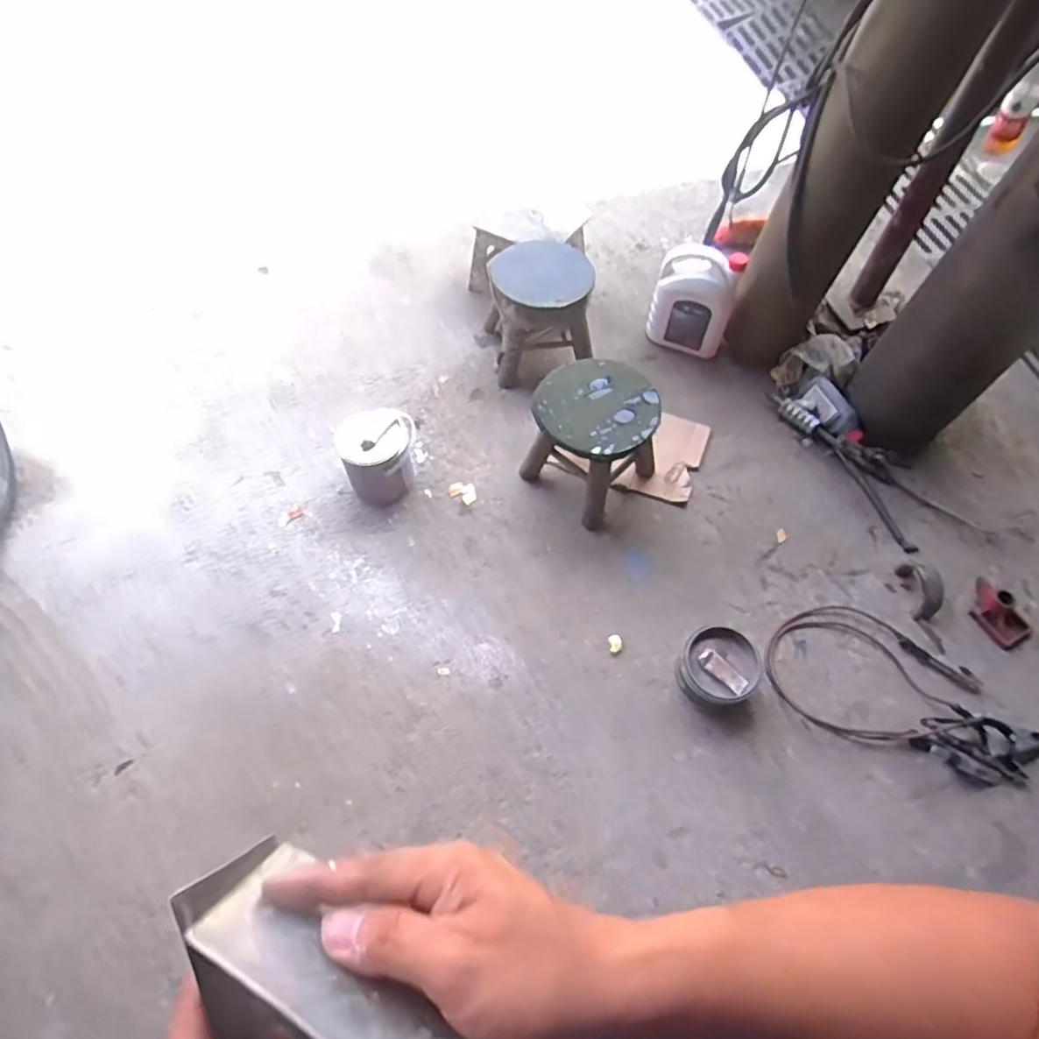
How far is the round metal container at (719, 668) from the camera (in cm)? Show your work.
Opposite edges: (676, 667), (762, 667)
Real span ≈ 17.3 cm
Span in the image = 762 - 676 = 86 px
Focal length ≈ 660 px
Distance = focal length * real span / span in the image = 660 * 17.3 / 86 = 132.8 cm
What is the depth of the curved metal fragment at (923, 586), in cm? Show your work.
Opposite edges: (907, 562), (931, 620)
Real span ≈ 13.6 cm
Span in the image = sqrt((931 - 907)^2 + (620 - 562)^2) = 63 px
Distance = focal length * real span / span in the image = 660 * 13.6 / 63 = 142.5 cm
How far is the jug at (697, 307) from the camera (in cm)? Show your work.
Opposite edges: (711, 245), (678, 352)
Real span ≈ 29.4 cm
Span in the image = sqrt((711 - 678)^2 + (352 - 245)^2) = 112 px
Distance = focal length * real span / span in the image = 660 * 29.4 / 112 = 173.2 cm
